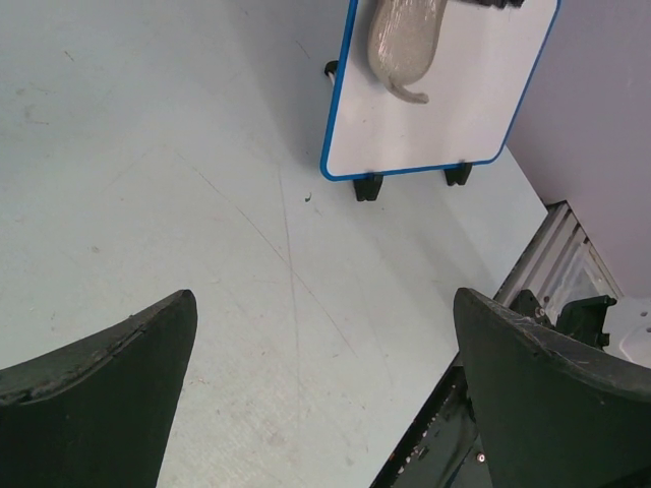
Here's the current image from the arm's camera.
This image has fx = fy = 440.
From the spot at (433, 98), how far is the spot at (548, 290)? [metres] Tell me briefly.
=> Looks like 0.355 m.
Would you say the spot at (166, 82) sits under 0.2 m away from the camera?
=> no
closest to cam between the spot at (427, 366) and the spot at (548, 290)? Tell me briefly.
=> the spot at (427, 366)
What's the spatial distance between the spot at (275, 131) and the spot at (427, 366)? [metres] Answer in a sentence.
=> It comes to 0.305 m.
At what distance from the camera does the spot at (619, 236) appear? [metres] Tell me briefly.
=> 0.701 m.
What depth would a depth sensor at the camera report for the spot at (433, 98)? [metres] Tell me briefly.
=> 0.463 m or so.
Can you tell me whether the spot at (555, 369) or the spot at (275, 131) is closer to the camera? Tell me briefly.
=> The spot at (555, 369), it seems.
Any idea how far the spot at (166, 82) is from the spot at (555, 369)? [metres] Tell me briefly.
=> 0.410 m
